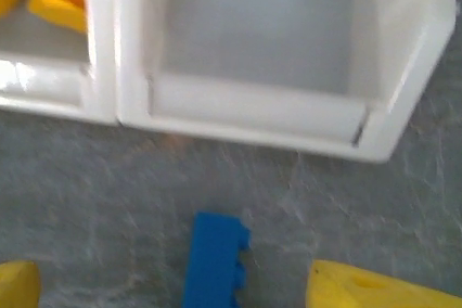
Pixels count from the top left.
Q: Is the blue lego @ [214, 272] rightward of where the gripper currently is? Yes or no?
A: Yes
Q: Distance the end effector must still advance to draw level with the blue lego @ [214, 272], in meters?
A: 0.061
